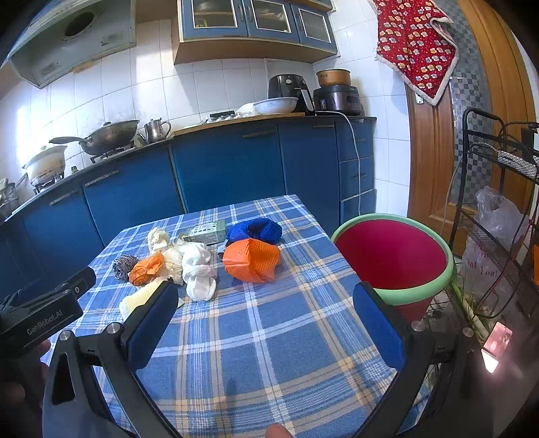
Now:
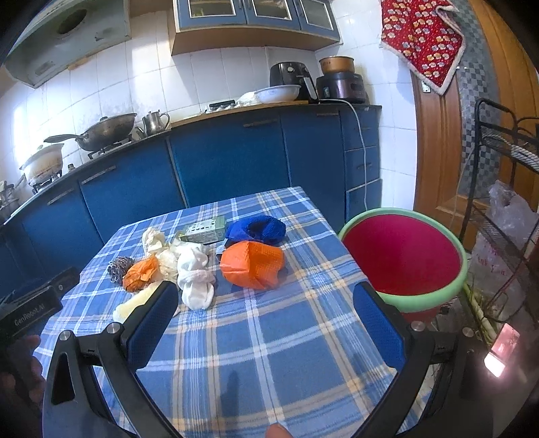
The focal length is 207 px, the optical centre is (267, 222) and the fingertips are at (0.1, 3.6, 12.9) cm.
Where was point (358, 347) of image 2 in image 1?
[348, 332]
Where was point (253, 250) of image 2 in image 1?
[253, 246]
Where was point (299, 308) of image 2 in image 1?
[294, 299]
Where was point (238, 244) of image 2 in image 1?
[239, 242]
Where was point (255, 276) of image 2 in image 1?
[254, 270]
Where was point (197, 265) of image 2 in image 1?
[202, 260]
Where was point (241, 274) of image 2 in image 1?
[241, 267]
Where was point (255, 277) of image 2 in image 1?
[254, 271]
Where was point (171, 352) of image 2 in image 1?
[175, 339]
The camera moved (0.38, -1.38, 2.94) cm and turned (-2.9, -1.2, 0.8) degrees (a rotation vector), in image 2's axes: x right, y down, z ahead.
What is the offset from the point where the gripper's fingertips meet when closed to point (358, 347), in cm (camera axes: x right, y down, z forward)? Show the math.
Same point in image 1: (348, 332)
Lens distortion: too large to triangulate
Depth ≈ 14.8 cm
Right of the camera ≈ 8.2 cm
Down from the camera ≈ 11.2 cm
Offset = (right, down, depth) - fingertips = (8.2, 11.2, 14.8) - (0.1, 3.6, 12.9) = (8.1, 7.6, 1.9) cm
Would the fingertips close on that exact spot? no
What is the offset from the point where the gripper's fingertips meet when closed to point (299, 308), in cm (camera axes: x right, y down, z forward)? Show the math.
Same point in image 1: (294, 299)
Lens distortion: too large to triangulate
Depth ≈ 20.5 cm
Right of the camera ≈ 3.5 cm
Down from the camera ≈ 9.1 cm
Offset = (right, down, depth) - fingertips = (3.5, 9.1, 20.5) - (0.1, 3.6, 12.9) = (3.4, 5.5, 7.6) cm
Would the fingertips close on that exact spot? no
